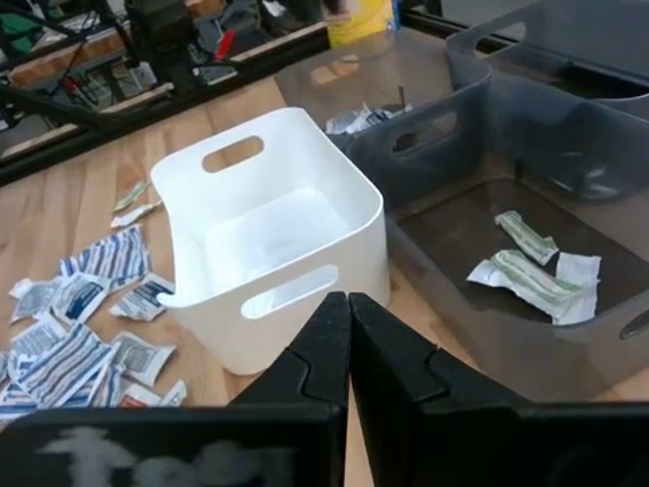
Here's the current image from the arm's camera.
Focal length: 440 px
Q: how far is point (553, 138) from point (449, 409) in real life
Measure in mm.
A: 293 millimeters
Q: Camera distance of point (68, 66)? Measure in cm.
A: 153.8 centimeters
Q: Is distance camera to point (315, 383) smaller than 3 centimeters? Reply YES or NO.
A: NO
